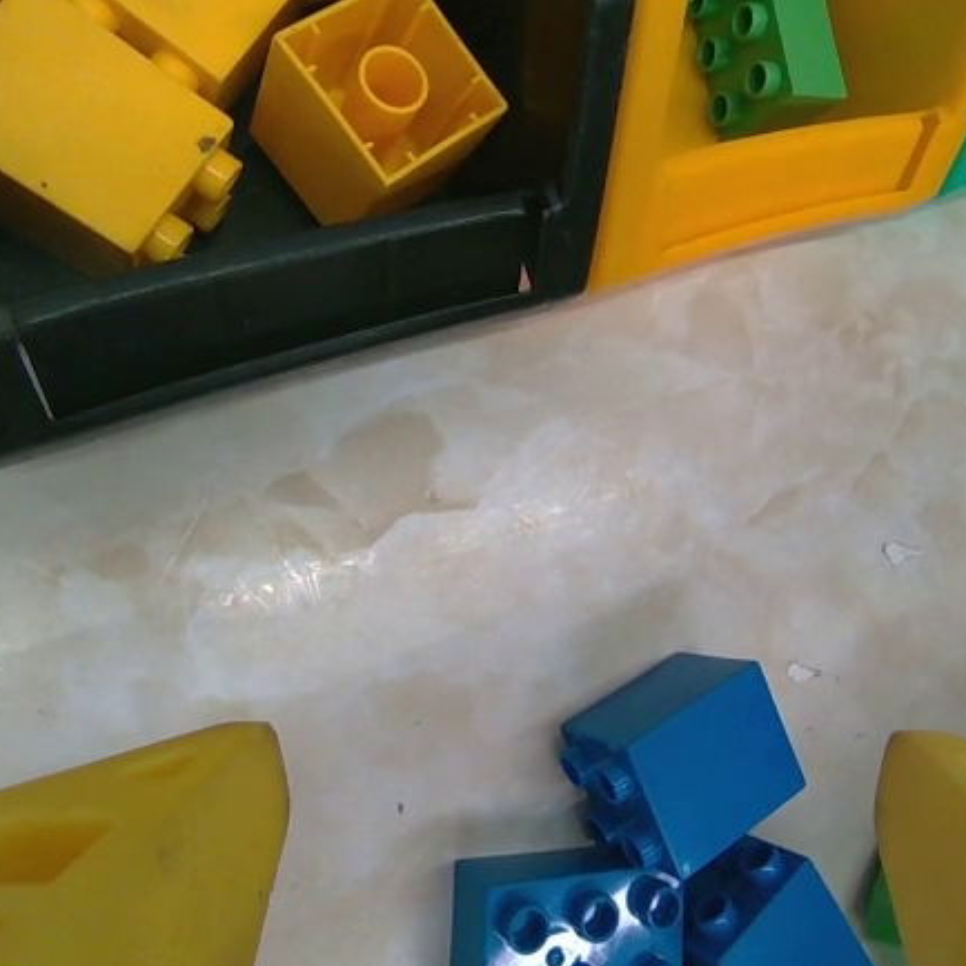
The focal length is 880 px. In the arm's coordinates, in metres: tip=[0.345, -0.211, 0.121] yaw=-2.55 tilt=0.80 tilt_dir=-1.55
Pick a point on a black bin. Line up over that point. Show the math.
Black bin: pixel (277, 312)
Where the gripper would land: (337, 699)
Gap right in the image ≈ -0.024 m
Gap up in the image ≈ 0.069 m
Image right, in the arm's axes = (cos(yaw), sin(yaw)) = (cos(-2.55), sin(-2.55)) = (-0.830, -0.558)
Image up, in the arm's axes = (-sin(yaw), cos(yaw)) = (0.558, -0.830)
Move = gap right × image right + gap up × image up = -0.024 × (-0.830, -0.558) + 0.069 × (0.558, -0.830) = (0.058, -0.044) m
New position = tip + move = (0.345, -0.211) + (0.058, -0.044) = (0.403, -0.255) m
Length of the move = √(0.058² + (-0.044)²) = 0.073 m
Lined up already (within 0.02 m)? 0.073 ≥ 0.02, so no
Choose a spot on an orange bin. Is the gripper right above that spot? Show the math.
Orange bin: pixel (769, 179)
Where the gripper would land: (337, 699)
Gap right in the image ≈ 0.082 m
Gap up in the image ≈ 0.118 m
Image right, in the arm's axes = (cos(yaw), sin(yaw)) = (cos(-2.55), sin(-2.55)) = (-0.830, -0.558)
Image up, in the arm's axes = (-sin(yaw), cos(yaw)) = (0.558, -0.830)
Move = gap right × image right + gap up × image up = 0.082 × (-0.830, -0.558) + 0.118 × (0.558, -0.830) = (-0.002, -0.144) m
New position = tip + move = (0.345, -0.211) + (-0.002, -0.144) = (0.343, -0.355) m
Length of the move = √((-0.002)² + (-0.144)²) = 0.144 m
Lined up (within 0.02 m)? 0.144 ≥ 0.02, so no
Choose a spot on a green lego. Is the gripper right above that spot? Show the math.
Green lego: pixel (764, 12)
Where the gripper would land: (337, 699)
Gap right in the image ≈ 0.090 m
Gap up in the image ≈ 0.171 m
Image right, in the arm's axes = (cos(yaw), sin(yaw)) = (cos(-2.55), sin(-2.55)) = (-0.830, -0.558)
Image up, in the arm's axes = (-sin(yaw), cos(yaw)) = (0.558, -0.830)
Move = gap right × image right + gap up × image up = 0.090 × (-0.830, -0.558) + 0.171 × (0.558, -0.830) = (0.021, -0.192) m
New position = tip + move = (0.345, -0.211) + (0.021, -0.192) = (0.366, -0.403) m
Length of the move = √(0.021² + (-0.192)²) = 0.193 m
Lined up (within 0.02 m)? 0.193 ≥ 0.02, so no
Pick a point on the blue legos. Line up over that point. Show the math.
Blue legos: pixel (682, 753)
Where the gripper would land: (337, 699)
Gap right in the image ≈ 0.065 m
Gap up in the image ≈ -0.011 m
Image right, in the arm's axes = (cos(yaw), sin(yaw)) = (cos(-2.55), sin(-2.55)) = (-0.830, -0.558)
Image up, in the arm's axes = (-sin(yaw), cos(yaw)) = (0.558, -0.830)
Move = gap right × image right + gap up × image up = 0.065 × (-0.830, -0.558) + (-0.011) × (0.558, -0.830) = (-0.060, -0.027) m
New position = tip + move = (0.345, -0.211) + (-0.060, -0.027) = (0.285, -0.238) m
Length of the move = √((-0.060)² + (-0.027)²) = 0.066 m
Lined up already (within 0.02 m)? 0.066 ≥ 0.02, so no
